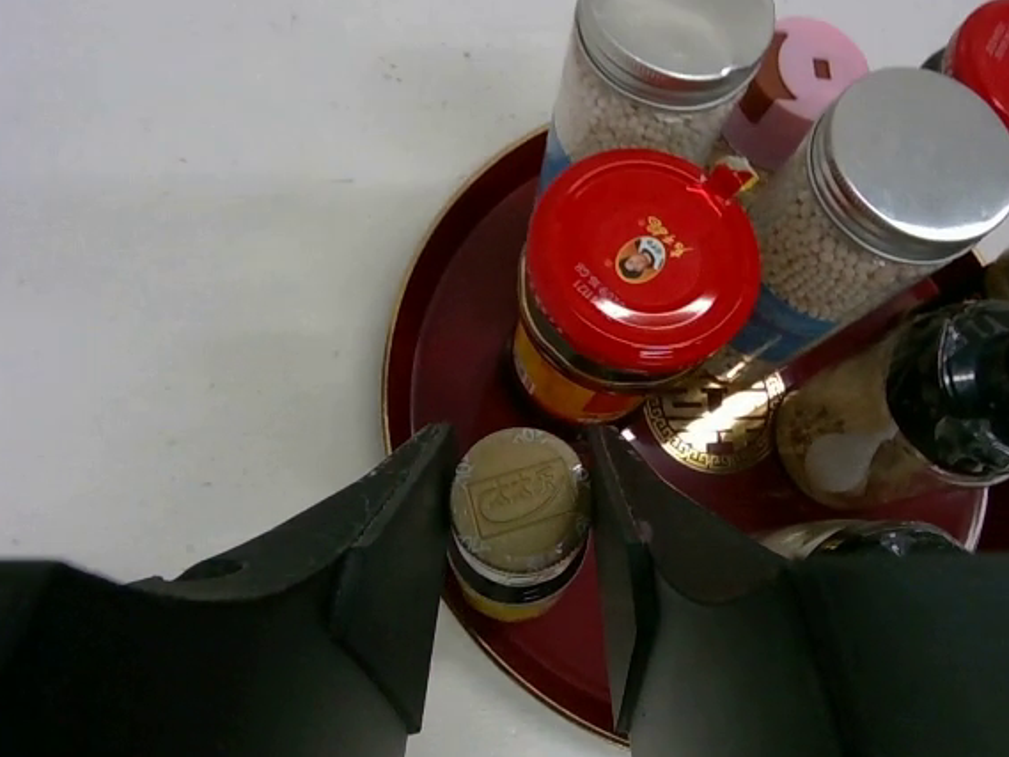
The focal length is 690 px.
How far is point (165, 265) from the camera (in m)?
0.314
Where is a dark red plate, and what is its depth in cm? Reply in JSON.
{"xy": [445, 367], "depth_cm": 31.4}
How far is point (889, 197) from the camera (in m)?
0.187
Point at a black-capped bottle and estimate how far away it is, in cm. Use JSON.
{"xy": [970, 398], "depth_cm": 21.7}
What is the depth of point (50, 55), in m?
0.337
